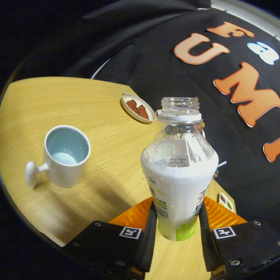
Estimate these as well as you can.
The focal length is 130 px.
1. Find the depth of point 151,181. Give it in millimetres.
about 86 millimeters
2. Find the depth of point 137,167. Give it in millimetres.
about 356 millimeters
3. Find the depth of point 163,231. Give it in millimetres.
about 121 millimeters
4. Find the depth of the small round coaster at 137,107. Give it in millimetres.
about 648 millimeters
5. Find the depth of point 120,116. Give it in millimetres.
about 520 millimeters
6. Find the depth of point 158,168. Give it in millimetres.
about 76 millimeters
